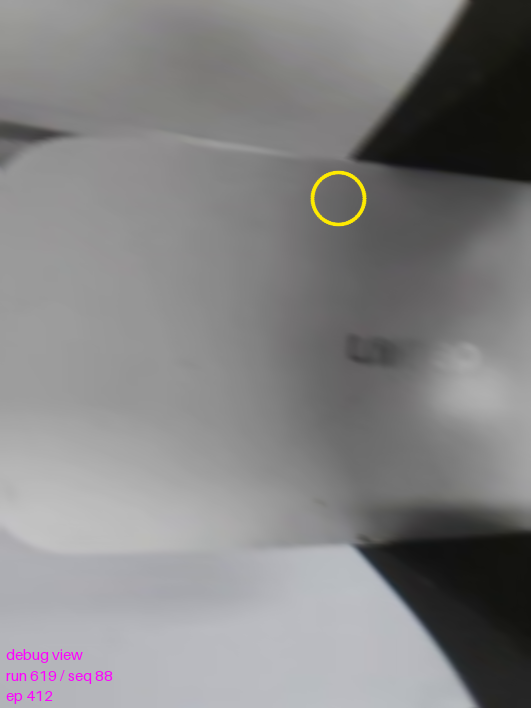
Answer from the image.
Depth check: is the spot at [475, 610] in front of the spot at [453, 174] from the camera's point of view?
yes
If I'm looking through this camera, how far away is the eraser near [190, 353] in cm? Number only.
9.6
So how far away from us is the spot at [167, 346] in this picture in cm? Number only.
9.5
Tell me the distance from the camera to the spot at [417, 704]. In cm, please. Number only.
17.8
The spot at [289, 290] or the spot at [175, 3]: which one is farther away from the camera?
spot at [175, 3]
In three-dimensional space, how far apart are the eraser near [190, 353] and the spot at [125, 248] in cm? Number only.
1.9
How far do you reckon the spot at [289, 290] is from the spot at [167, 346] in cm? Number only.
2.2
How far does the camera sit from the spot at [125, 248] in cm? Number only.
9.4
